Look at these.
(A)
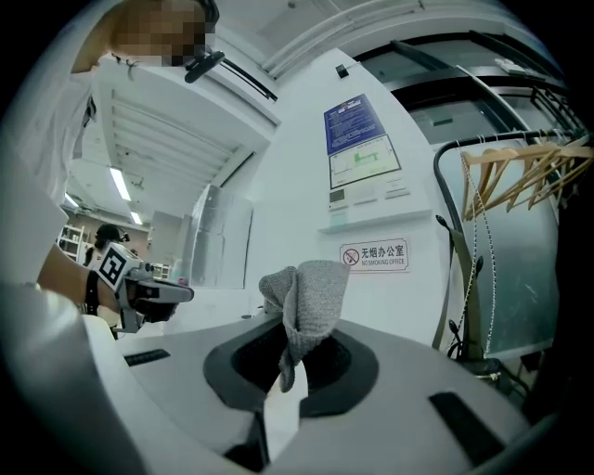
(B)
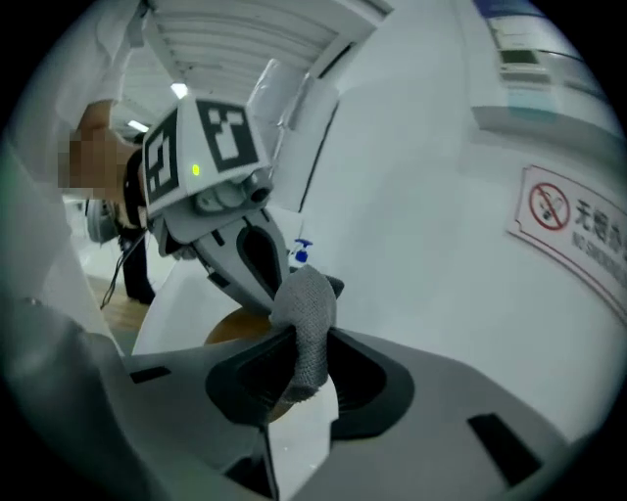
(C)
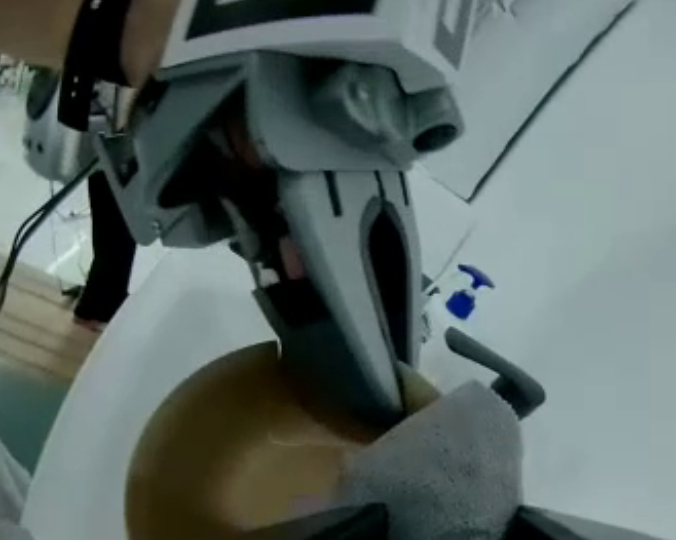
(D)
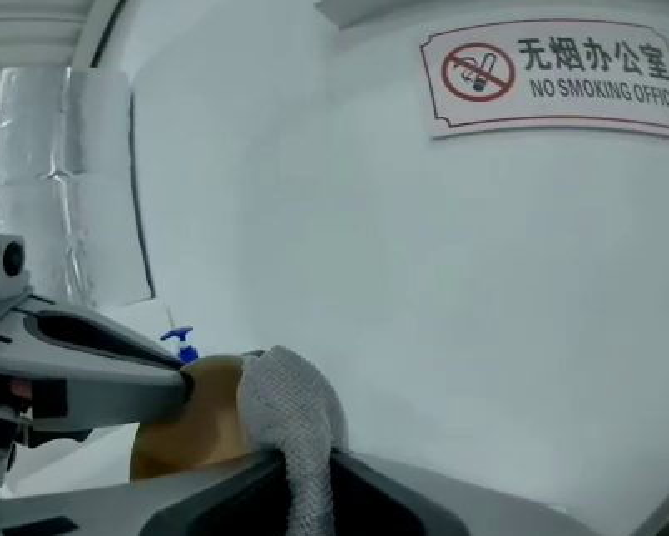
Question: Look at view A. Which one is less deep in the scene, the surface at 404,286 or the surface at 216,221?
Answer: The surface at 404,286

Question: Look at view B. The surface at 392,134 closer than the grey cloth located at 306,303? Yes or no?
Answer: No

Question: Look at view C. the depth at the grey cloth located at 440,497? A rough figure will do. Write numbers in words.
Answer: Sixty-nine millimetres

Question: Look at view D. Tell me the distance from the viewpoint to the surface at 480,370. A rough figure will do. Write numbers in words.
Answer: Two hundred twelve millimetres

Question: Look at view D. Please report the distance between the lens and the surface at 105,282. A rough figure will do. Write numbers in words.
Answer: Four hundred seventy-seven millimetres

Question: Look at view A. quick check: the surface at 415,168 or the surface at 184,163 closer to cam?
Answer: The surface at 415,168

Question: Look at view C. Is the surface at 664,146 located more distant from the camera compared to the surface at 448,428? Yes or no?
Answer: Yes

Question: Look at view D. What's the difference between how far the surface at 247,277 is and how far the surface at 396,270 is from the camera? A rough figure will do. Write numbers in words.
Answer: One hundred twenty millimetres

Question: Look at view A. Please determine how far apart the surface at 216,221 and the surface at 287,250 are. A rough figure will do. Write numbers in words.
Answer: Five hundred twenty-two millimetres

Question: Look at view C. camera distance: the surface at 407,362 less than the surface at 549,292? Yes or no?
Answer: Yes

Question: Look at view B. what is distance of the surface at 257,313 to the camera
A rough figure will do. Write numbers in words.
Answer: One hundred twenty-four millimetres

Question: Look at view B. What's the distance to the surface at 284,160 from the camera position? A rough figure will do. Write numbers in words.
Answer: Five hundred eighty-two millimetres

